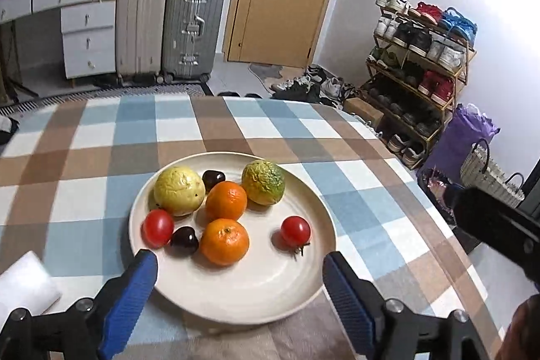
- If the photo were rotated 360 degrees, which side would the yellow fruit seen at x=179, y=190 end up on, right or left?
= left
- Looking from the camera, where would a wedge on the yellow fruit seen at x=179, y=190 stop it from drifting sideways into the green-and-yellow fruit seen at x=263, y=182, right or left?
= right
